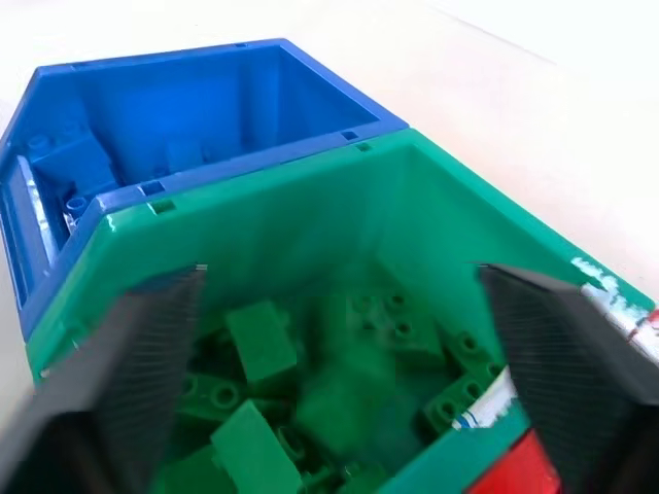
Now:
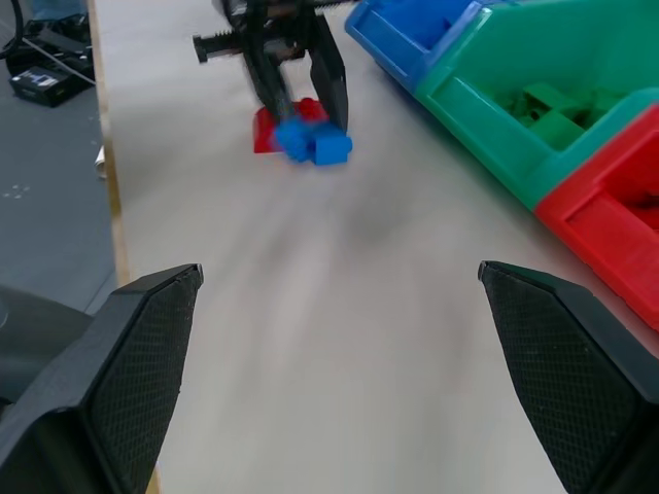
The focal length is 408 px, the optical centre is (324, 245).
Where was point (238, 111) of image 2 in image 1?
out of view
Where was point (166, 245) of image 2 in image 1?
out of view
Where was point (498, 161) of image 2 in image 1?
out of view
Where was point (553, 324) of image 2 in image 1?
on the gripper
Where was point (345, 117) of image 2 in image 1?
out of view
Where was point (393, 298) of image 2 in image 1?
out of view
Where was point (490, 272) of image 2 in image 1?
on the gripper
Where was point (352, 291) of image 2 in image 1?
out of view
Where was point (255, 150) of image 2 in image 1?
out of view
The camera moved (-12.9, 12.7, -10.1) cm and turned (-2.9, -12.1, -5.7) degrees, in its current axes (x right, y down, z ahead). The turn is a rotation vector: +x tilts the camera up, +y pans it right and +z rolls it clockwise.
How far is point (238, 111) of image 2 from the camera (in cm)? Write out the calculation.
In image 1: out of view, so can't triangulate
Estimated depth ~ 30.7 cm
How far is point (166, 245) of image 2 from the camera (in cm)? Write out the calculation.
In image 1: out of view, so can't triangulate
Estimated depth ~ 22.1 cm
